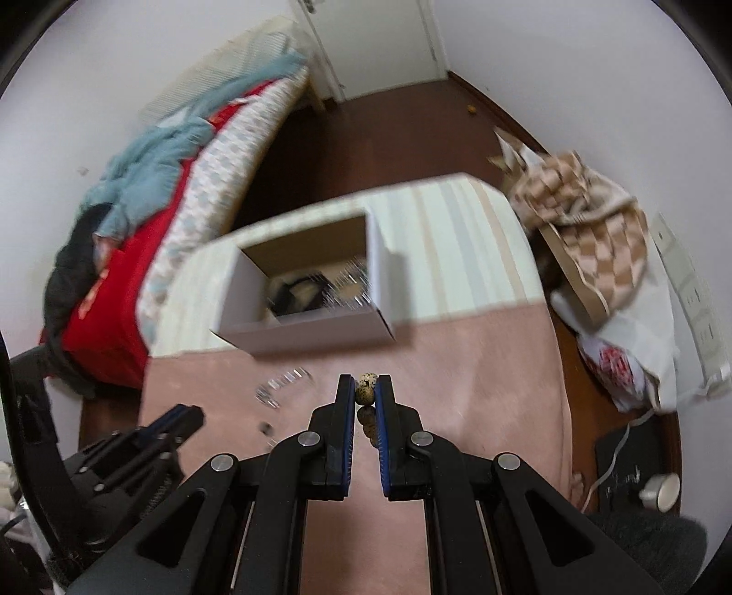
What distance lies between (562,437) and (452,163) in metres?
1.167

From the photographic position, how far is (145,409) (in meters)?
0.341

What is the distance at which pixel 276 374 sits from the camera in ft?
0.996

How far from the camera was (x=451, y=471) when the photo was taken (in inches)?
2.42

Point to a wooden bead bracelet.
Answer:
(366, 396)

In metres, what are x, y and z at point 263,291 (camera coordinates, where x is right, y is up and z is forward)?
(-0.135, 0.026, 0.360)

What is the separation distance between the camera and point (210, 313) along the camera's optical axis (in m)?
0.386

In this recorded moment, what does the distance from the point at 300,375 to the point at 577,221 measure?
685 millimetres

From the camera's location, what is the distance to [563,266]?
1.579ft

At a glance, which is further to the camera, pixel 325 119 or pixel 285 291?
pixel 325 119

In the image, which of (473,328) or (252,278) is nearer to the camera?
(473,328)

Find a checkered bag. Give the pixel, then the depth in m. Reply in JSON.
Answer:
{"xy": [586, 220], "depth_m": 0.488}

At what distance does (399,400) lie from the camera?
25.1 centimetres

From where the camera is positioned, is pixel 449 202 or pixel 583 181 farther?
pixel 583 181

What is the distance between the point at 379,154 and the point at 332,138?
0.449 metres

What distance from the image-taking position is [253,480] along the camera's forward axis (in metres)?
0.062

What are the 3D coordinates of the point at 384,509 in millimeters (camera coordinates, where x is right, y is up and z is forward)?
(17, -176, 205)

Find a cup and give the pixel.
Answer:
(661, 492)

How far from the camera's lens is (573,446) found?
1.557 ft

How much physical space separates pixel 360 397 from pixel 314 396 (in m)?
0.172
